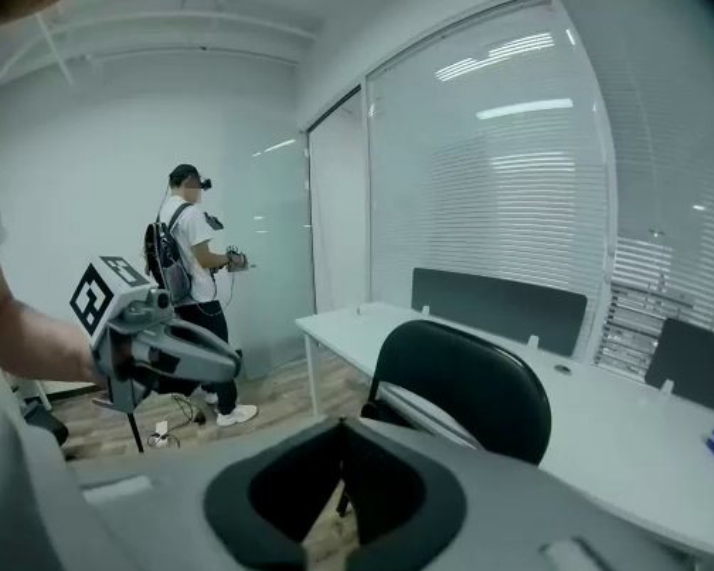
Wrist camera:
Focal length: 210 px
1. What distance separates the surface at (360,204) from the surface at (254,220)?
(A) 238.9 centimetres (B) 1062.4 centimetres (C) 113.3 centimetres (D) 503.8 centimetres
C
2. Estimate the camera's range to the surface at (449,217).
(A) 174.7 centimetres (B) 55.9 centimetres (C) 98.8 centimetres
C
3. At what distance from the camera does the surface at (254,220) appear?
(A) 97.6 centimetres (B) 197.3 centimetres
B
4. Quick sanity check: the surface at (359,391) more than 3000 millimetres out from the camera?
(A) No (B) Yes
A
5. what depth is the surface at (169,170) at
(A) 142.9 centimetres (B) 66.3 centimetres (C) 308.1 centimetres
A
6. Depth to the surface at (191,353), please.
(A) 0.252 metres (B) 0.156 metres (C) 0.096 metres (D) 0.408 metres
B
